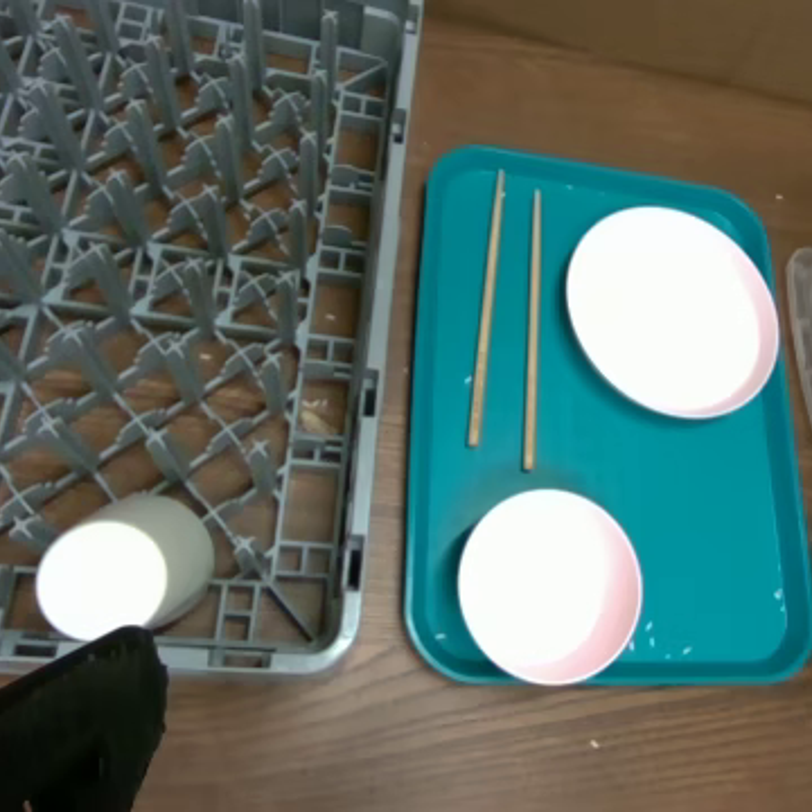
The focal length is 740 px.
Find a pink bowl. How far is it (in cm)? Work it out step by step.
Pixel: (551, 587)
Edge pixels: (550, 490), (550, 684)
Size in the image = 684 - 490 = 194 px
Physical size ≈ 11.9 cm
Depth = focal length · physical size / size in the image = 740 · 11.9 / 194 = 45.4 cm
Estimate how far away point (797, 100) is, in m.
0.734
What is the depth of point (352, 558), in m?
0.392
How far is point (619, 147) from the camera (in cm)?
65.5
